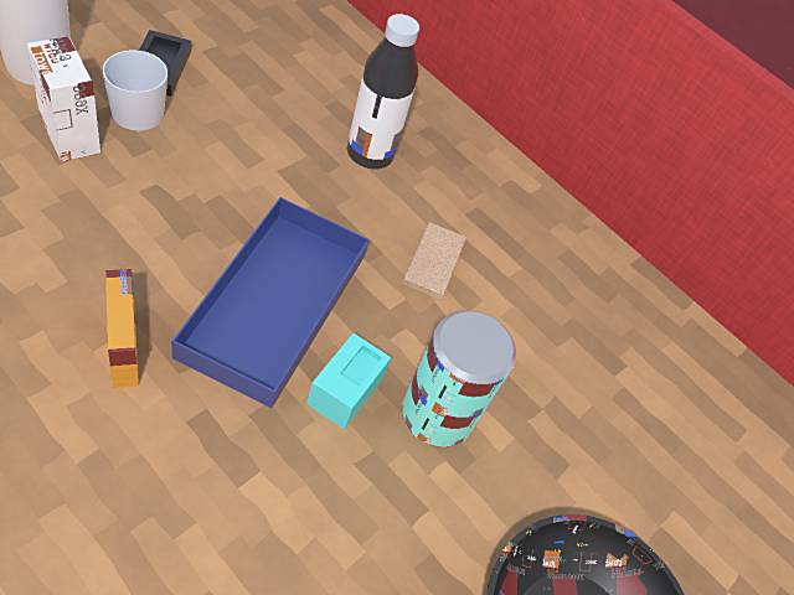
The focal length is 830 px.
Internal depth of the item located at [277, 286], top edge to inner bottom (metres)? about 0.026 m
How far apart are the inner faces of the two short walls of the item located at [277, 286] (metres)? about 0.187 m
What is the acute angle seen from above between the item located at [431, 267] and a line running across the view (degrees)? about 71°
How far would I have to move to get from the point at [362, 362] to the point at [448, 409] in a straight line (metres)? about 0.094 m
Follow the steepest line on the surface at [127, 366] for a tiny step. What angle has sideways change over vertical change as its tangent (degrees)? about 0°
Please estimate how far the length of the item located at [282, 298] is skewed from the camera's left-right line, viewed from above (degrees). about 67°
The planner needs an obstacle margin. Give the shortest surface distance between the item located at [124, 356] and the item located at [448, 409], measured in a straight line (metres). about 0.223 m
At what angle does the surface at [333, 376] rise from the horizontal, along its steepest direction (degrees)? about 0°
